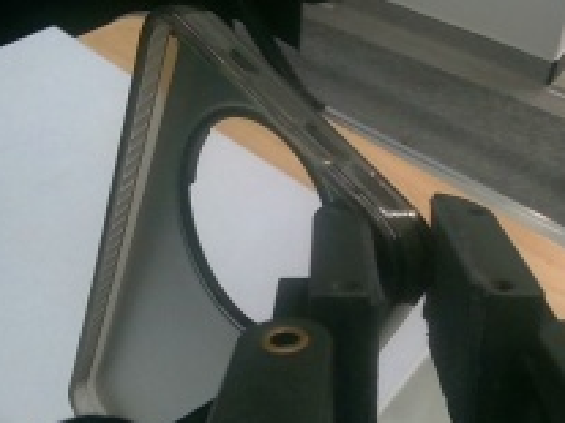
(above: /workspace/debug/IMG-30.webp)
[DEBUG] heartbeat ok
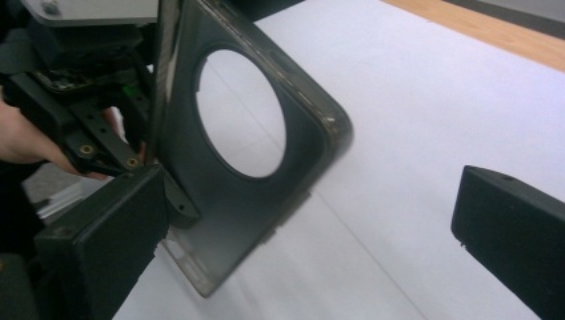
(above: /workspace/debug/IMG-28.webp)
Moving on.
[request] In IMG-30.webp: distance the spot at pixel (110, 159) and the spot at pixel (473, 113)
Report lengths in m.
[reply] 1.30 metres
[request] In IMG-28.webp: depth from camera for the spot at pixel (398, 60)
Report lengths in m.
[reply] 0.37 metres
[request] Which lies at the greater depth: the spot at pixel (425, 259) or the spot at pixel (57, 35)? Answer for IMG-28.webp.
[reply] the spot at pixel (425, 259)
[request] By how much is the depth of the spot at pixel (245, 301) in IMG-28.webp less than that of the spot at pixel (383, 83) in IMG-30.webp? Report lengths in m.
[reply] 1.49 metres
